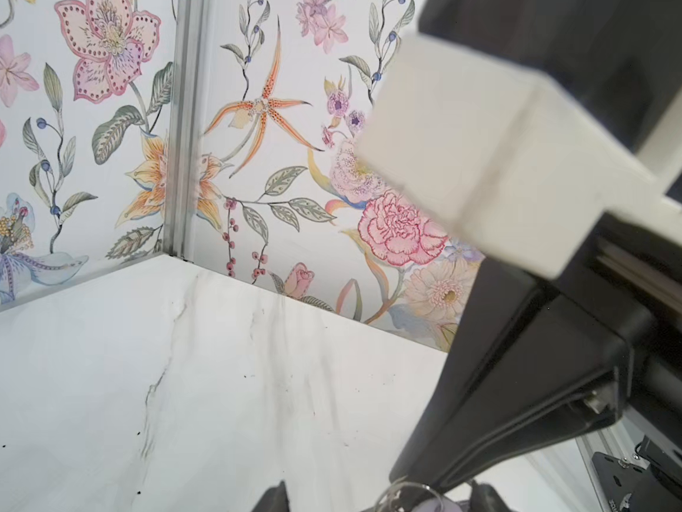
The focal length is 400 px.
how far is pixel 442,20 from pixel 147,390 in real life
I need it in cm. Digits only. 45
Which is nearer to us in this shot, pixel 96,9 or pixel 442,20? pixel 442,20
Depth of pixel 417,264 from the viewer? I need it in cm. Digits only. 69
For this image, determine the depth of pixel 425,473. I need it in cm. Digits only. 12
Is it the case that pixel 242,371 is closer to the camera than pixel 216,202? Yes.
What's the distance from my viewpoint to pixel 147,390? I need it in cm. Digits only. 42
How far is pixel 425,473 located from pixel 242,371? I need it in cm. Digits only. 40
